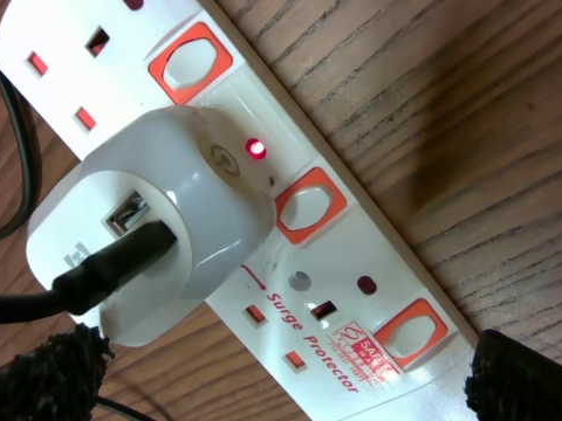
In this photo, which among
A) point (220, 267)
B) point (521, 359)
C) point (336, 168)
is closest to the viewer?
point (521, 359)

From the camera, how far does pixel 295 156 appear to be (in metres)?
0.12

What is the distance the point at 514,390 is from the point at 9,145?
0.677 feet

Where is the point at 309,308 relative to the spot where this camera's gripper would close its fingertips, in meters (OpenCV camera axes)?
(0.007, -0.002, 0.032)

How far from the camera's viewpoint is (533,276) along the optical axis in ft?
0.43

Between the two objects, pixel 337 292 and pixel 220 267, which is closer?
pixel 220 267

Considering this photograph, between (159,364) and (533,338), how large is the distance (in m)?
0.17

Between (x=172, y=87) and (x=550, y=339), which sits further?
(x=550, y=339)

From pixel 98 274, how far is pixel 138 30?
3.02 inches

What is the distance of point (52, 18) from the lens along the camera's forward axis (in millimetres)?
116

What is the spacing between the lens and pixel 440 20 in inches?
4.41

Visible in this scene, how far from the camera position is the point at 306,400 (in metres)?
0.14

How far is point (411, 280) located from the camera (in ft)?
0.40

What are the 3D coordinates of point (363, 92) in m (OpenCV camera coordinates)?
(0.027, -0.039, 0.125)

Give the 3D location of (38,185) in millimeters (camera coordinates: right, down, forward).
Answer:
(-111, -12, 175)

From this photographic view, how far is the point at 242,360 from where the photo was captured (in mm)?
180

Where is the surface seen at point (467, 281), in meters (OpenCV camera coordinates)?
(0.069, 0.026, 0.137)

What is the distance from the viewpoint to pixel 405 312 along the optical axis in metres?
0.12

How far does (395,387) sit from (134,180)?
108 millimetres

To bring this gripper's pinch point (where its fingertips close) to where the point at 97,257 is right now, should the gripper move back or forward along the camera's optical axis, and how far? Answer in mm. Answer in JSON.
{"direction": "back", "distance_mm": 18}

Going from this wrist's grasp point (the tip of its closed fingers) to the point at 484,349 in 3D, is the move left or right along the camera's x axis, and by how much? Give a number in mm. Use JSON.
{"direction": "right", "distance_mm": 47}

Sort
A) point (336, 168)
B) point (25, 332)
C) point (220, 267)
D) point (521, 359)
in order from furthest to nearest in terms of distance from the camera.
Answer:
point (25, 332) → point (336, 168) → point (220, 267) → point (521, 359)

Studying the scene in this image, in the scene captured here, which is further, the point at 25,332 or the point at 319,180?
the point at 25,332

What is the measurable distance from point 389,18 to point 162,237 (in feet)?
0.31

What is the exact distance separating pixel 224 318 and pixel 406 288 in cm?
6.6

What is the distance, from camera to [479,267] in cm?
13.4

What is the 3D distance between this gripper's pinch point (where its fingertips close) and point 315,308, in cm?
3.3
